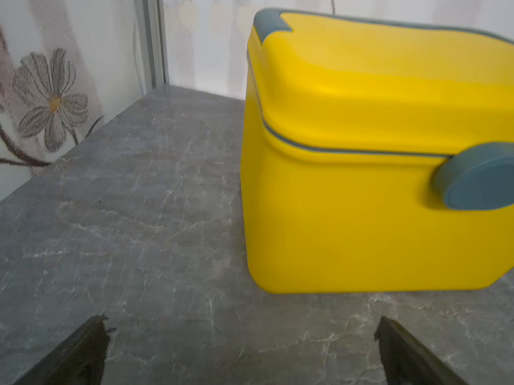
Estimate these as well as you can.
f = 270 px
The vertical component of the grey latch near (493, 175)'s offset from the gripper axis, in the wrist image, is 3.7 cm up.
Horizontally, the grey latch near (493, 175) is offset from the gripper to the right.
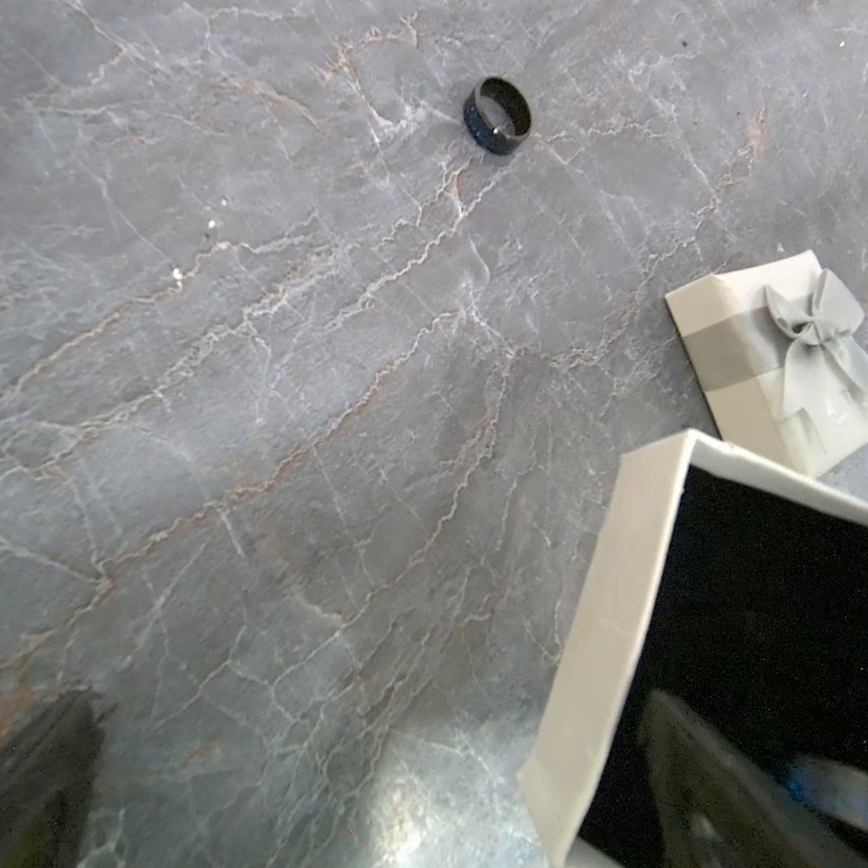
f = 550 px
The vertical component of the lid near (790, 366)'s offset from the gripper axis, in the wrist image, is 1.7 cm up.
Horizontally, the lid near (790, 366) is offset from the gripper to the right.
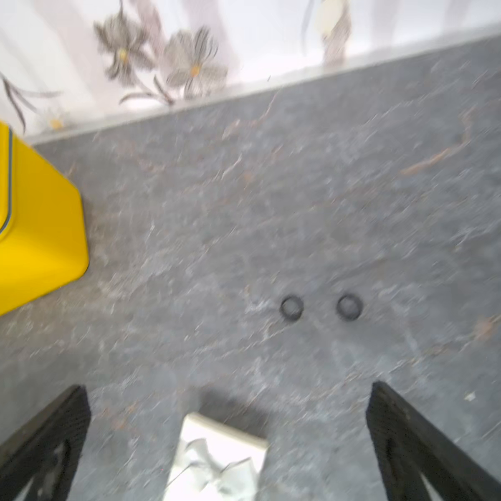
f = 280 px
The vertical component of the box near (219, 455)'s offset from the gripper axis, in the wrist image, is 16.2 cm down.
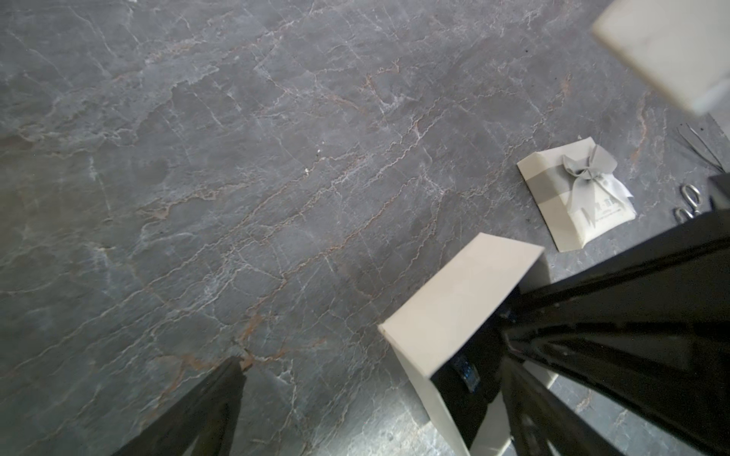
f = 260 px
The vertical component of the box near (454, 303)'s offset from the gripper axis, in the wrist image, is 1.4 cm up.
